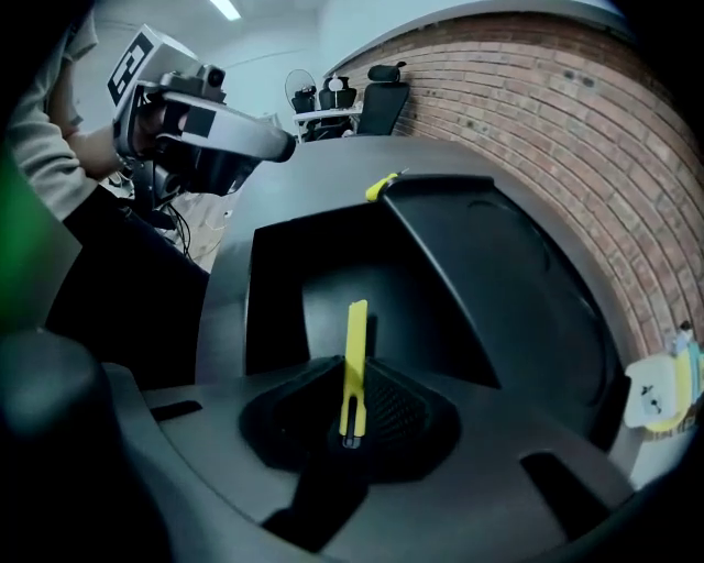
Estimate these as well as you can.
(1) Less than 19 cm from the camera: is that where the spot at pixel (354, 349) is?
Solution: Yep
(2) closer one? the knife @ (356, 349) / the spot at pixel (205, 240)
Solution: The knife @ (356, 349)
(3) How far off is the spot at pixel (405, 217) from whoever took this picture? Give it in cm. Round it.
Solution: 11 cm
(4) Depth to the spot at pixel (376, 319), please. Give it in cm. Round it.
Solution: 14 cm
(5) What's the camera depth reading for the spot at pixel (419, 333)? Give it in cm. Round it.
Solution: 13 cm
